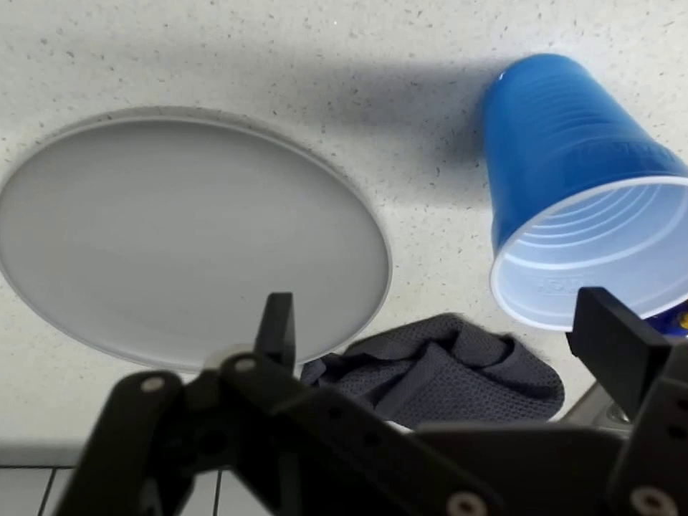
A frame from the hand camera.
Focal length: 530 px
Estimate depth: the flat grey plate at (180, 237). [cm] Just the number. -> 35.1
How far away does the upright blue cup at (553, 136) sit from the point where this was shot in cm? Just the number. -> 21.1
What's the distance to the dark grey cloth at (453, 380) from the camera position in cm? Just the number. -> 43.4
